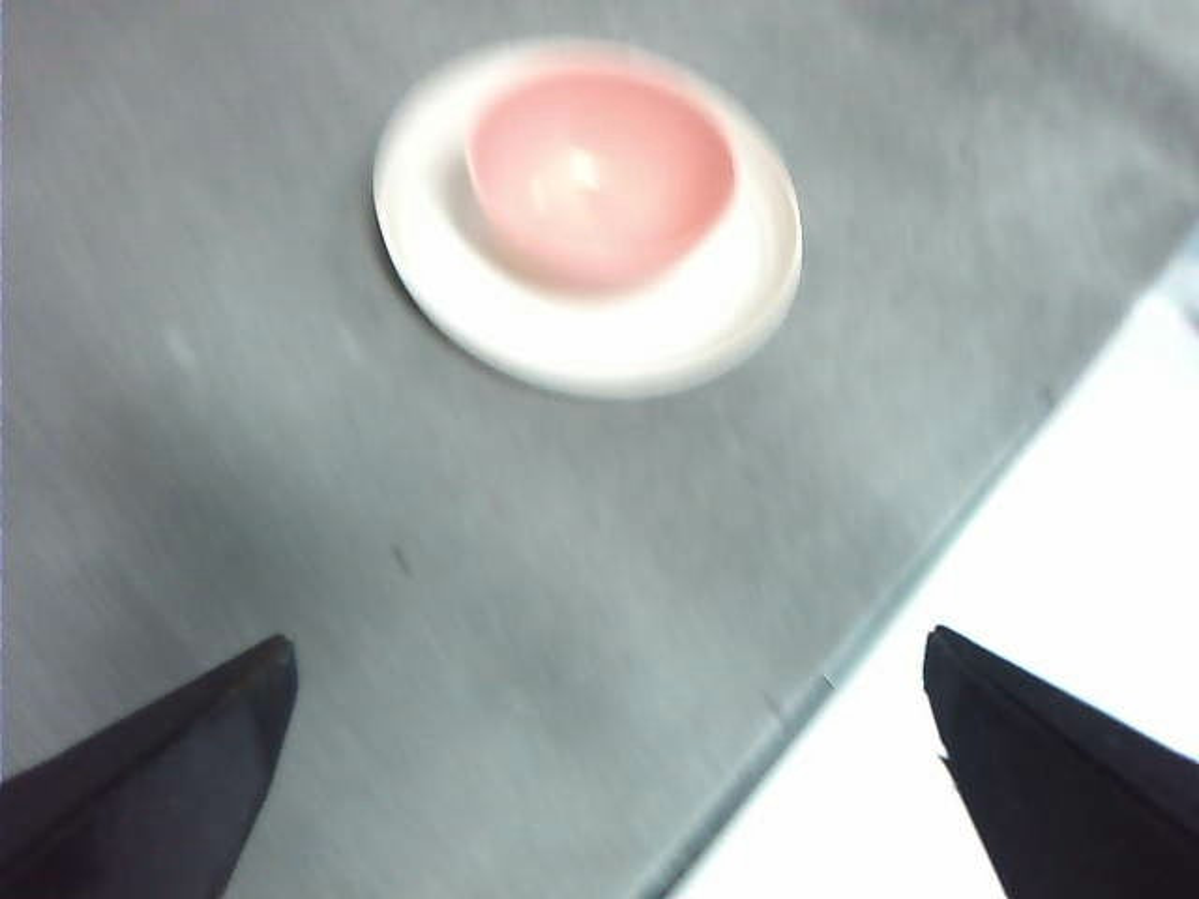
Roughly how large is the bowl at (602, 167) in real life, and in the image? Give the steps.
Actual size ≈ 10.7 cm
Opposite edges: (540, 72), (662, 271)
Size in pixels = √((662 − 540)² + (271 − 72)²) = 233 px
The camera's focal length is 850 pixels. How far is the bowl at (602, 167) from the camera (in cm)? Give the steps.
Depth = focal length × actual size ÷ size in pixels = 850 × 10.7 ÷ 233 = 39.0 cm
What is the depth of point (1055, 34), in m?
0.56
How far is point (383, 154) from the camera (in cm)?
42.3
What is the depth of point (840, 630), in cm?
35.5
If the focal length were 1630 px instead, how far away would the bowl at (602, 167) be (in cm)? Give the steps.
Depth = focal length × actual size ÷ size in pixels = 1630 × 10.7 ÷ 233 = 74.9 cm
